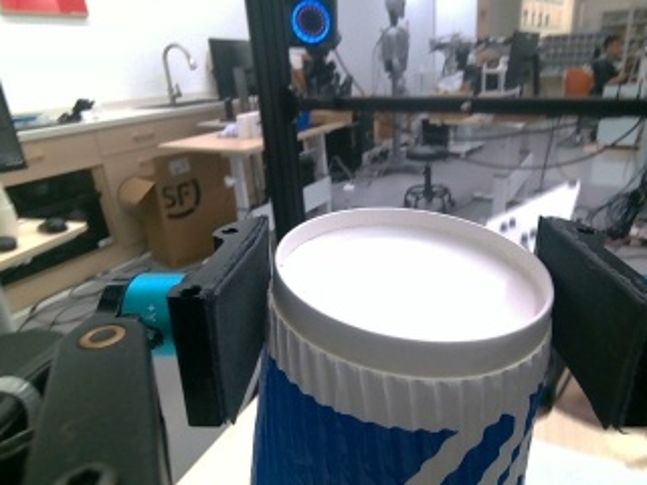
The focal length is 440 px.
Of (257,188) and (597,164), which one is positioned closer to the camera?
(257,188)

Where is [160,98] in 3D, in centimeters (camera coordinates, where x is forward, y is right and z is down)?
(309.8, -110.1, -98.7)

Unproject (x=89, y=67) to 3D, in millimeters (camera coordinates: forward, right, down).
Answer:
(2709, -1369, -1032)

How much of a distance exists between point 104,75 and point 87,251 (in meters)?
1.081

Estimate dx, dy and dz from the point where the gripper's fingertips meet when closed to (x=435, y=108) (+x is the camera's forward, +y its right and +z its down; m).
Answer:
(0.949, 0.258, -0.339)

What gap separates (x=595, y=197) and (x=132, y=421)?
340.2cm

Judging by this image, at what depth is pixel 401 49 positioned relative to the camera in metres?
3.859

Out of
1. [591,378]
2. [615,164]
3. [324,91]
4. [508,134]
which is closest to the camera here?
[591,378]

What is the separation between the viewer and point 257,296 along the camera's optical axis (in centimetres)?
9.2

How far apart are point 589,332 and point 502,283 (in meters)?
0.018

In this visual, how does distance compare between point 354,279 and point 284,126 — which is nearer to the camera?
point 354,279

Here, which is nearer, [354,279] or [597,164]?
[354,279]

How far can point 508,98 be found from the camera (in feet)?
3.131

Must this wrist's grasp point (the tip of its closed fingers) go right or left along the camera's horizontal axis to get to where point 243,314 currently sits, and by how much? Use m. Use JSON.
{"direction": "left", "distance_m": 0.035}

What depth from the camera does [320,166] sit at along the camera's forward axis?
288.3 centimetres

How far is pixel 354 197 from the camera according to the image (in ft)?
11.671

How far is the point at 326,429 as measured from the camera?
0.077m

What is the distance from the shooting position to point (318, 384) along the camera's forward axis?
7.6 cm

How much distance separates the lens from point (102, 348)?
0.065 meters

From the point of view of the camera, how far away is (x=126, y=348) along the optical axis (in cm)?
6.6

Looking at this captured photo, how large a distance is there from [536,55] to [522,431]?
3.098 metres

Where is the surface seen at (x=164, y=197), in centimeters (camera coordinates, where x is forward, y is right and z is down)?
(245.9, -85.0, -24.6)

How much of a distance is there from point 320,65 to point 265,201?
4.479 ft

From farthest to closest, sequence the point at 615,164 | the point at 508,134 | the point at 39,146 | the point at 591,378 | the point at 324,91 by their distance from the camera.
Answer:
the point at 615,164 > the point at 508,134 > the point at 39,146 > the point at 324,91 > the point at 591,378

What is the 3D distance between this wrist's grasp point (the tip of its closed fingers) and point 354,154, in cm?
422.1

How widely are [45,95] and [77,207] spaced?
64.9cm

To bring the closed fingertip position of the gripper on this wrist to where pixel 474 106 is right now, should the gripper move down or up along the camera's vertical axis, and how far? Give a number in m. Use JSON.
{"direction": "up", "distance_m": 0.330}
